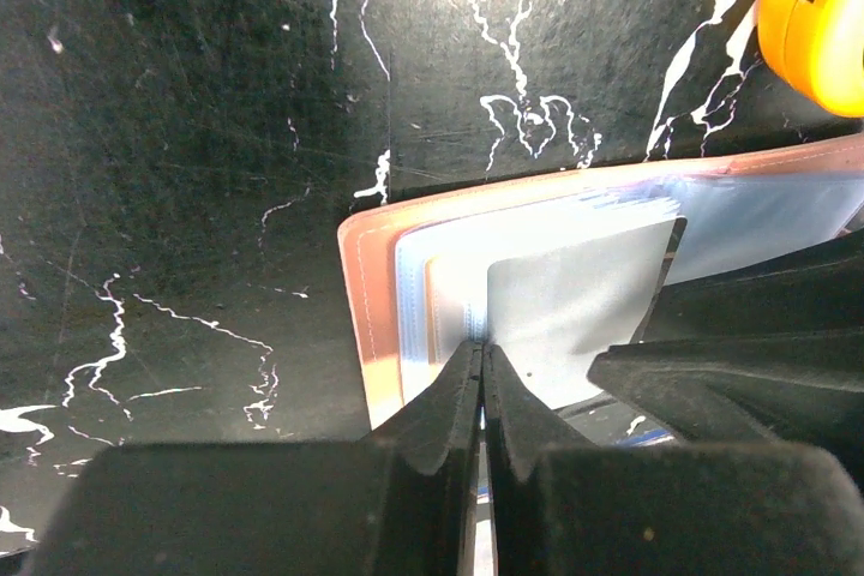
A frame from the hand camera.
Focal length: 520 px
1. I need to center on the round yellow tape measure. Shift left or right?
Options: left | right
right
2. Distance the end effector must still advance to draw level with the round yellow tape measure? Use m.
0.015m.
